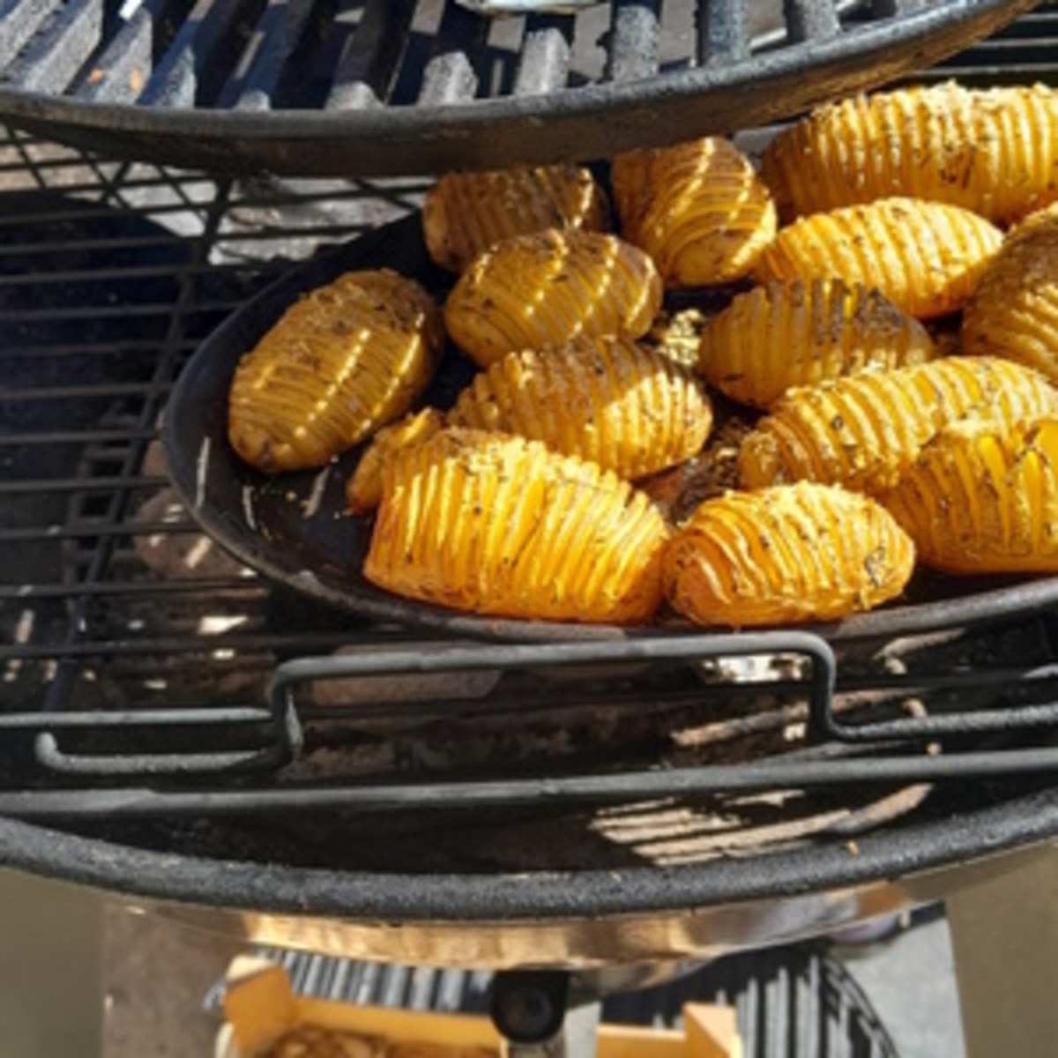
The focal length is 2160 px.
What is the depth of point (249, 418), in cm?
74.6
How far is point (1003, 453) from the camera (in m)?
0.678
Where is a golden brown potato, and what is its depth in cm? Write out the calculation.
Pixel: (514, 532)
Edges: (379, 507), (660, 562)
Apparent size = √((660 - 379)² + (562 - 507)²) = 286 px
Real size ≈ 9.0 cm
Distance from the camera = focal length · real size / apparent size = 2160 · 9.0 / 286 = 68.0 cm
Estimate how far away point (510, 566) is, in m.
0.672
